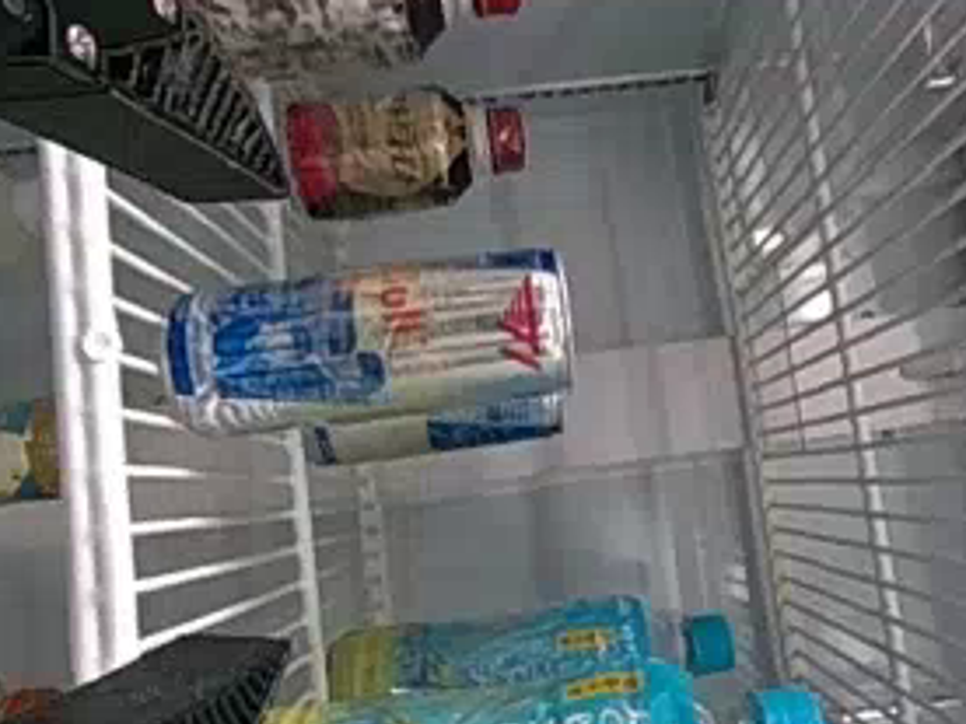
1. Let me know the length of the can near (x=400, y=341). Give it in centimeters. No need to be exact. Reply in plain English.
The object referred to as the can near (x=400, y=341) is roughly 13 cm long.
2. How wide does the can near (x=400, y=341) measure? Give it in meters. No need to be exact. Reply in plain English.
To grasp the can near (x=400, y=341), the gripper must open about 0.05 m.
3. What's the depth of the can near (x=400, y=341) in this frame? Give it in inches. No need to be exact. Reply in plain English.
The depth of the can near (x=400, y=341) is 10 in.
